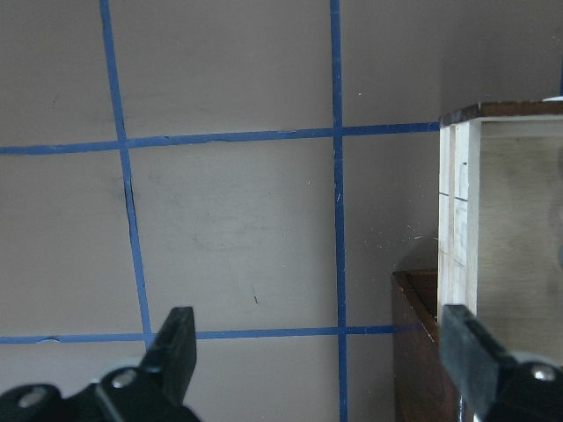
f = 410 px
1. In terms of distance to the camera, which is greater: the surface at (x=547, y=190) or the surface at (x=459, y=105)?
The surface at (x=459, y=105).
2. Report the point-to-point distance between the surface at (x=142, y=201) and the surface at (x=547, y=190). [inches]
15.8 inches.
3. From the camera's point of view, is the surface at (x=142, y=201) more than 10 inches away?
Yes.
4. Find the depth of the surface at (x=54, y=14). [inches]
16.9 inches.
5. Find the depth of the surface at (x=281, y=141). [inches]
17.8 inches.
6. How far is the surface at (x=344, y=323) from me, looking through this camera? [inches]
19.4 inches.
7. Camera-to-surface at (x=411, y=185) range? [inches]
18.0 inches.
